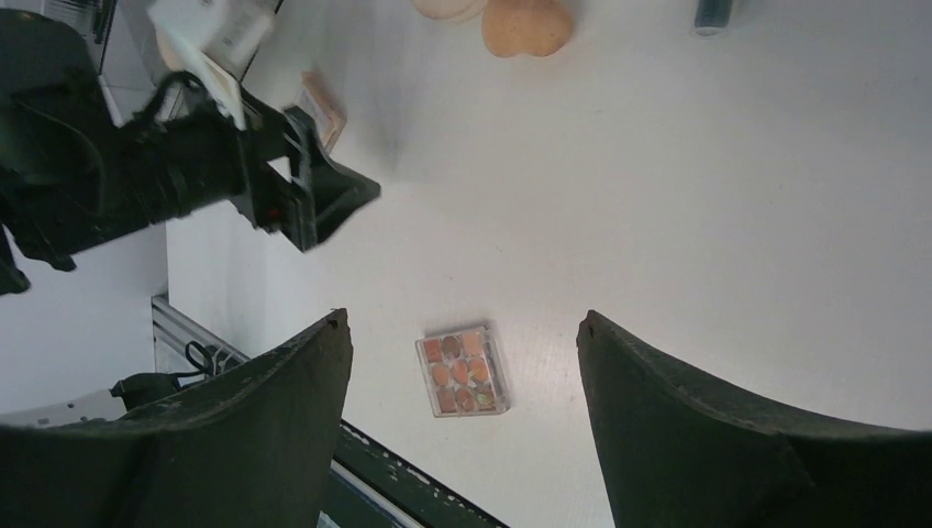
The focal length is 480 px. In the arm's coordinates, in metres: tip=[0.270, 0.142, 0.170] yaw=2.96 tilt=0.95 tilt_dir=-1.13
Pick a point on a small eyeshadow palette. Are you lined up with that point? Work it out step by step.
Small eyeshadow palette: pixel (464, 378)
Where the gripper would land if lowered vertically: (644, 257)
Error right in the picture ≈ -0.129 m
Error up in the picture ≈ -0.107 m
Picture right, in the arm's axes = (cos(yaw), sin(yaw)) = (cos(2.96), sin(2.96)) = (-0.984, 0.181)
Picture up, in the arm's axes = (-sin(yaw), cos(yaw)) = (-0.181, -0.984)
Move = error right × picture right + error up × picture up = -0.129 × (-0.984, 0.181) + (-0.107) × (-0.181, -0.984) = (0.146, 0.082) m
Goal = tip + move = (0.270, 0.142) + (0.146, 0.082) = (0.416, 0.224) m
Length of the move = √(0.146² + 0.082²) = 0.167 m
Lined up (within 0.02 m)? 0.167 ≥ 0.02, so no
